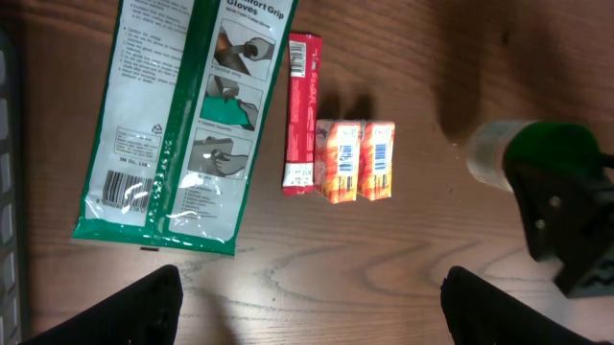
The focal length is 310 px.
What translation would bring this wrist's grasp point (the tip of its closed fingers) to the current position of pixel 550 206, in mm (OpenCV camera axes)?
(159, -12, 107)

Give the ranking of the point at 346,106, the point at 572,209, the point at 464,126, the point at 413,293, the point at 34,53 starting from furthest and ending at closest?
the point at 413,293 > the point at 464,126 > the point at 346,106 > the point at 34,53 > the point at 572,209

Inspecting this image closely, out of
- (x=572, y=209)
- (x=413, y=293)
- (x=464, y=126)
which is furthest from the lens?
(x=413, y=293)

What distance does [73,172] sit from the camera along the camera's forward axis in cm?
26.5

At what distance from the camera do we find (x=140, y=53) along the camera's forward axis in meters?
0.25

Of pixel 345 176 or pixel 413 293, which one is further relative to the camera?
pixel 413 293

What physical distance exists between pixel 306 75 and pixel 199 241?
18.8 centimetres

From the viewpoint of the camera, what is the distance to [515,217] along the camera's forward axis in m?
0.43

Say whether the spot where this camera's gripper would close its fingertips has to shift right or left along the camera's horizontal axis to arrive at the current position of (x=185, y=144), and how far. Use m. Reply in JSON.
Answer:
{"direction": "left", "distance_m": 0.107}

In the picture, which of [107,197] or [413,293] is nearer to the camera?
[107,197]

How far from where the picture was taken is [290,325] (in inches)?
14.19

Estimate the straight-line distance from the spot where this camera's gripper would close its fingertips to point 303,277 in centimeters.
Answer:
27.1

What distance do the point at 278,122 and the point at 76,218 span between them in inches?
7.89

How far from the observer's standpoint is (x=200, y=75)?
264mm

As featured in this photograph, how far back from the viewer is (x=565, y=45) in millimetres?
398

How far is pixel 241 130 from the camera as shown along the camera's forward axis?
0.28 meters

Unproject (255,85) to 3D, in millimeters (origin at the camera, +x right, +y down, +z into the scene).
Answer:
(-49, -80, 283)

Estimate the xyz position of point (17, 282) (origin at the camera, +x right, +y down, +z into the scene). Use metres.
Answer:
(-0.223, 0.083, 0.236)

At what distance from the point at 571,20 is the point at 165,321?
53.8cm

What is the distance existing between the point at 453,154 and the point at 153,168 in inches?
13.04

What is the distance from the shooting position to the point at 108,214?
0.27 meters

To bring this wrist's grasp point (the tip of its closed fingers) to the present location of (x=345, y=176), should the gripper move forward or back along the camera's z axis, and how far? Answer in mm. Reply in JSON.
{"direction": "forward", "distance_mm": 190}

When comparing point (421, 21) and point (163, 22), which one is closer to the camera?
point (163, 22)

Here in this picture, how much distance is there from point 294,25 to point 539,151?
0.23m

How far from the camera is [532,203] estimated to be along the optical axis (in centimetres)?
22.6

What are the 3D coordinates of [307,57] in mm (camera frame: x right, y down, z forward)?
(-2, -109, 295)

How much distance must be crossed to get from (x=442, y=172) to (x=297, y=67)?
21.8 cm
